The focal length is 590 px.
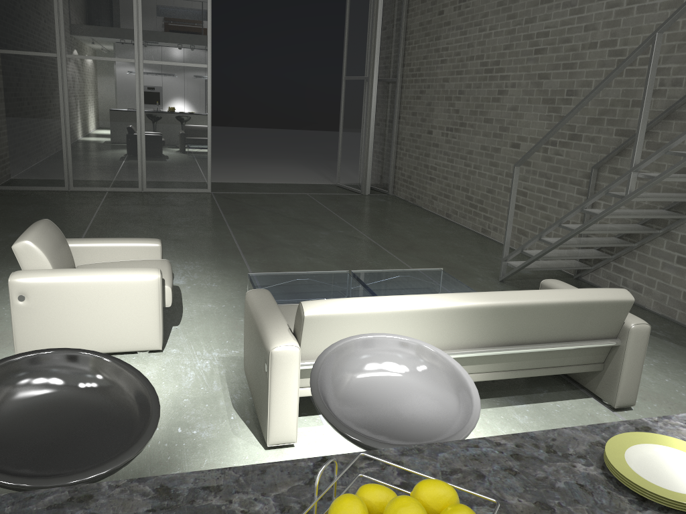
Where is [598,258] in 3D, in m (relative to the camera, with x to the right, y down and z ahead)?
(2.33, 0.01, 5.42)

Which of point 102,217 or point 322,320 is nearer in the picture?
point 322,320

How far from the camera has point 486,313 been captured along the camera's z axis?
2907 millimetres

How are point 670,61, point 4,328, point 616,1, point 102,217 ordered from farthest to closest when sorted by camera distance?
1. point 102,217
2. point 616,1
3. point 670,61
4. point 4,328

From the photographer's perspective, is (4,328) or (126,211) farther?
(126,211)

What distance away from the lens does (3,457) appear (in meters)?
1.28

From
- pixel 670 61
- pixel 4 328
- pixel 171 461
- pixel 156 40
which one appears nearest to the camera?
pixel 171 461

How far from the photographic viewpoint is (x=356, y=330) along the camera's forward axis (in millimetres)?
2749

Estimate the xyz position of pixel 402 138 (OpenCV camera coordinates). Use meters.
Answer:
(1.04, -2.07, 10.35)

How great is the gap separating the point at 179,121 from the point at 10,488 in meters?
8.90

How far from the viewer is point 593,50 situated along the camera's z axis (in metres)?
5.74

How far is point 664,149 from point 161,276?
3.27 m

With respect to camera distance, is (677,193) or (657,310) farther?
(657,310)

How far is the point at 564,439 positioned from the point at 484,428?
2.00 m

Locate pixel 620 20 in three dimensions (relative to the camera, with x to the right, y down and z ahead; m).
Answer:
(2.52, -2.15, 5.40)

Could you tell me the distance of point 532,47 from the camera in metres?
6.69

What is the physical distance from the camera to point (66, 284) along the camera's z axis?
3.43 meters

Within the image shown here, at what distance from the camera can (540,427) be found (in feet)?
10.2

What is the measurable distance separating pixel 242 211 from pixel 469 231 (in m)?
3.16

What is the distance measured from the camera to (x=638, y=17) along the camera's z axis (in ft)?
17.1

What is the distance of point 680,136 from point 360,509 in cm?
378

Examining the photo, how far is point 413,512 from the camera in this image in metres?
0.69

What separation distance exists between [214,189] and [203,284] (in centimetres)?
538
